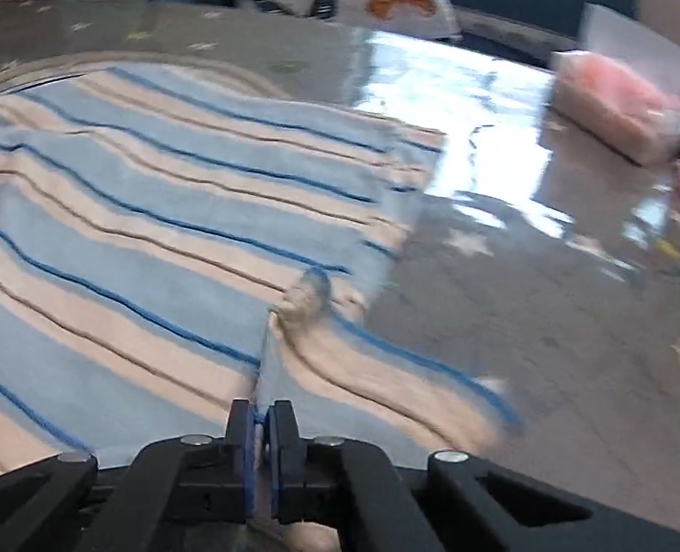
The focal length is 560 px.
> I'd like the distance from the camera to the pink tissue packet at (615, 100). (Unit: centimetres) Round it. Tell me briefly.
I'd estimate 44 cm.
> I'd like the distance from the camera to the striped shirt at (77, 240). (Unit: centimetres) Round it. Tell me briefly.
I'd estimate 26 cm.
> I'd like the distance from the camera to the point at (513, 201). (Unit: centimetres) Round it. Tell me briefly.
I'd estimate 35 cm.
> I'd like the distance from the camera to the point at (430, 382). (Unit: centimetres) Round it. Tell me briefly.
I'd estimate 23 cm.
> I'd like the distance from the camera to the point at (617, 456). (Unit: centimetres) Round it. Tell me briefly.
I'd estimate 21 cm.
